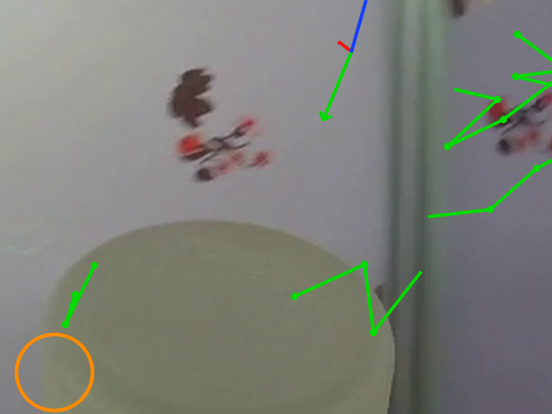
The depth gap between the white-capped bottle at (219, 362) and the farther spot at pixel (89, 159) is 0.420 m.
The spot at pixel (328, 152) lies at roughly 0.550 m from the camera.
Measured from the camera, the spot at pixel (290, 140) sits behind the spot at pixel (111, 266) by 0.458 m.
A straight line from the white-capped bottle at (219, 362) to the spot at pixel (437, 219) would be 0.502 m long.
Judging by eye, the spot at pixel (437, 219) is 0.555 m from the camera.
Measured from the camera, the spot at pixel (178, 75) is 0.497 m away.
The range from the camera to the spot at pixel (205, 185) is 0.523 m.
